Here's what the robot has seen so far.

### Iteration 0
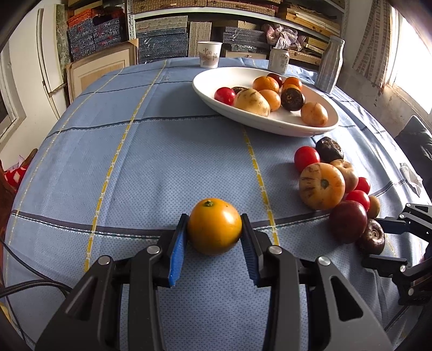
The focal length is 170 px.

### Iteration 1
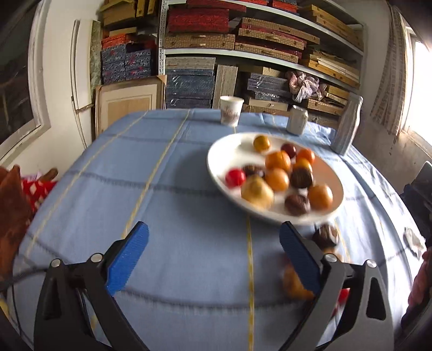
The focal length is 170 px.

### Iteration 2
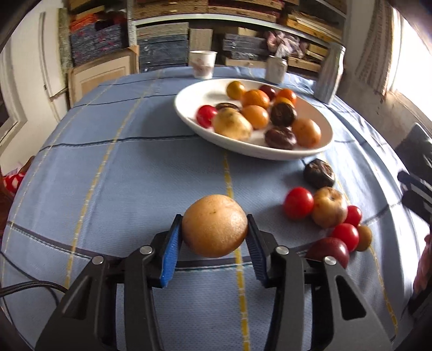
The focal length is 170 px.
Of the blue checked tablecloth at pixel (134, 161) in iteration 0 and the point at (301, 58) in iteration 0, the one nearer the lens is the blue checked tablecloth at pixel (134, 161) in iteration 0.
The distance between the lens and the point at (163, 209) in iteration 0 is 5 inches.
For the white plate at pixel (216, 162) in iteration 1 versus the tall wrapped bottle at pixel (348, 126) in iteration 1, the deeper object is the tall wrapped bottle.
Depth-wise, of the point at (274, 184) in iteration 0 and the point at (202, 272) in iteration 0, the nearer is the point at (202, 272) in iteration 0.
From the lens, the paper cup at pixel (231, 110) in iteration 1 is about 18 inches away.
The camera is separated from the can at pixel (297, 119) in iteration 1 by 18 inches.
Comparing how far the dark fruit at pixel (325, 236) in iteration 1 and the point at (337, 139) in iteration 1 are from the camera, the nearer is the dark fruit at pixel (325, 236) in iteration 1.
